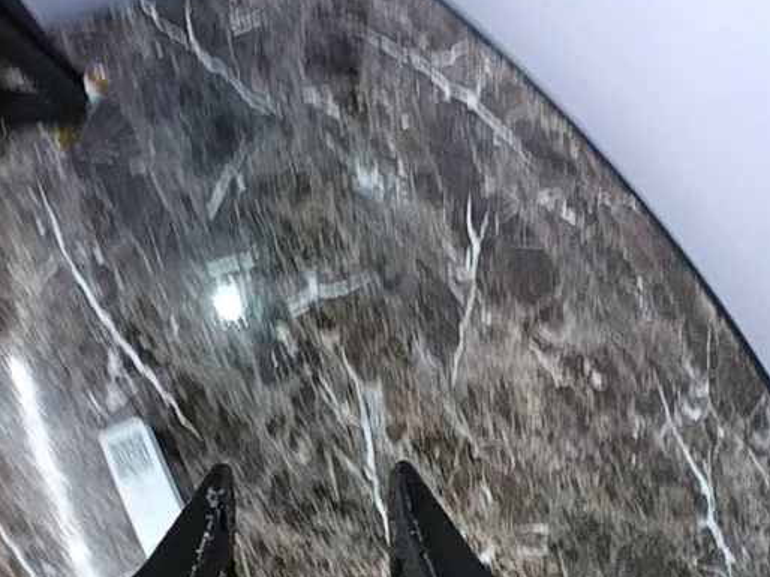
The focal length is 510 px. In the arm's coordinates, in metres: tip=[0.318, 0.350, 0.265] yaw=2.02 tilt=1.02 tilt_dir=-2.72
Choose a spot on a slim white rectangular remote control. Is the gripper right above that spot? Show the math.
Slim white rectangular remote control: at (132, 451)
Spot straight below the gripper: (293, 508)
Gap right in the picture ≈ -0.108 m
Gap up in the picture ≈ 0.031 m
Picture right, in the arm's axes = (cos(yaw), sin(yaw)) = (cos(2.02), sin(2.02)) = (-0.434, 0.901)
Picture up, in the arm's axes = (-sin(yaw), cos(yaw)) = (-0.901, -0.434)
Move = gap right * picture right + gap up * picture up = -0.108 * (-0.434, 0.901) + 0.031 * (-0.901, -0.434) = (0.019, -0.111) m
Target = tip + move = (0.318, 0.350) + (0.019, -0.111) = (0.337, 0.239) m
Distance to move = sqrt(0.019^2 + (-0.111)^2) = 0.113 m
Lined up (within 0.02 m)? 0.113 >= 0.02, so no
